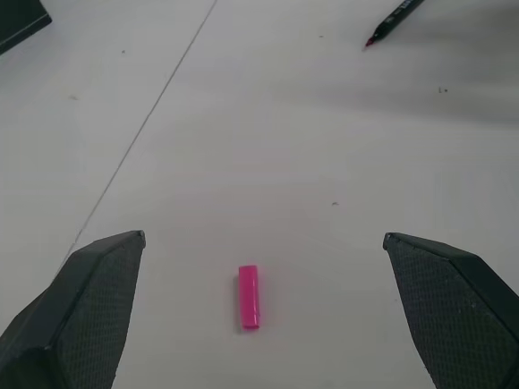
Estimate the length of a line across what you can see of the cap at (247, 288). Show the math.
True size ≈ 3.3 cm
Endpoints: (246, 266), (249, 330)
Apparent size = √((249 - 246)² + (330 - 266)²) = 64 px
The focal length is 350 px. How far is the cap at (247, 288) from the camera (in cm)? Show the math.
Distance from the camera = focal length × true size / apparent size = 350 × 3.3 / 64 = 18.0 cm
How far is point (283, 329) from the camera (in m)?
0.17
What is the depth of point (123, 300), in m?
0.09
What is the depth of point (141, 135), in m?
0.28
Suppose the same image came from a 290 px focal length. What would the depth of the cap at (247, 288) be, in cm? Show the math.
Distance from the camera = focal length × true size / apparent size = 290 × 3.3 / 64 = 15.0 cm
